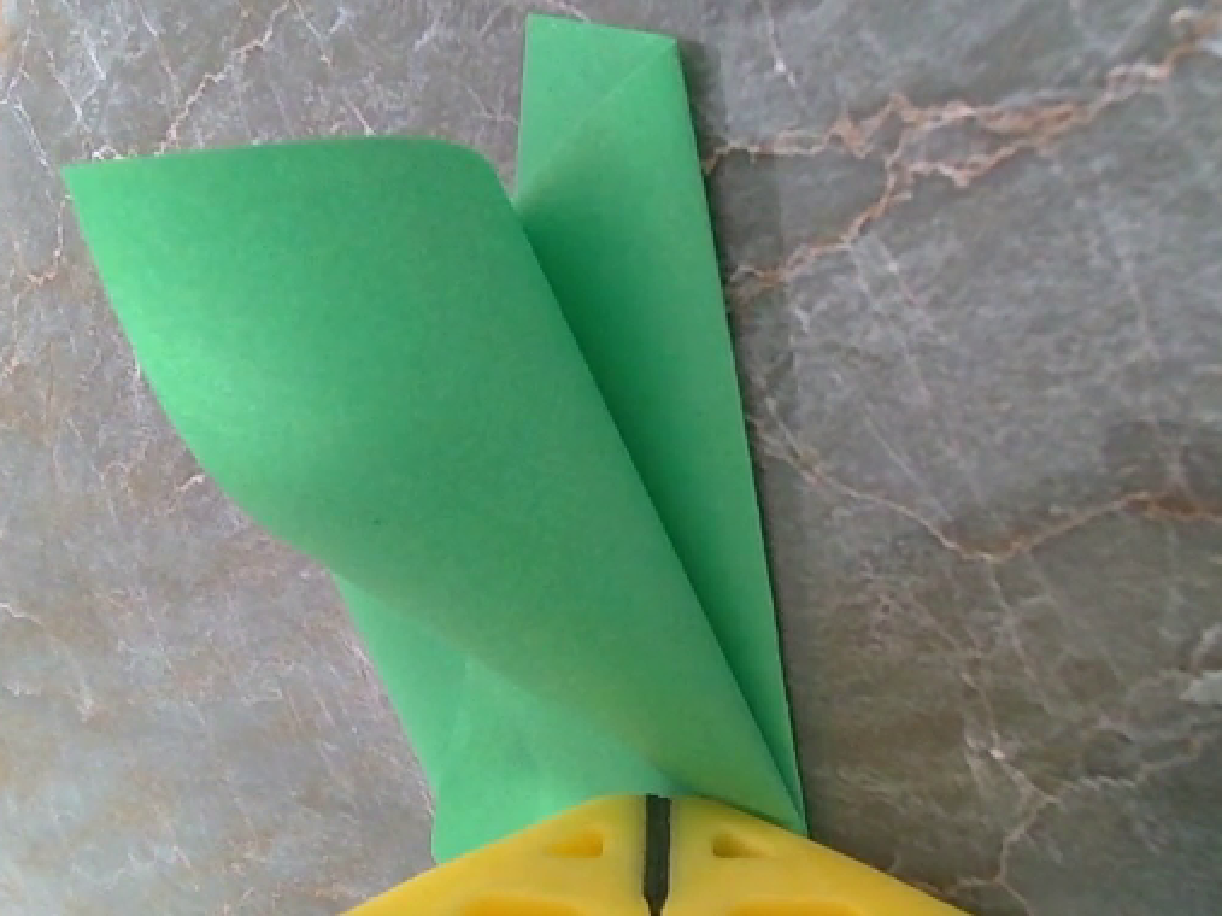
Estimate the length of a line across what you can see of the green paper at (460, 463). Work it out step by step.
Physical size ≈ 3.7 cm
Edges: (242, 505), (737, 412)
Size in pixels = √((737 − 242)² + (505 − 412)²) = 504 px
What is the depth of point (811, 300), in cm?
7.0
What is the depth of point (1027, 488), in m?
0.064
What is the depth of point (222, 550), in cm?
13.8
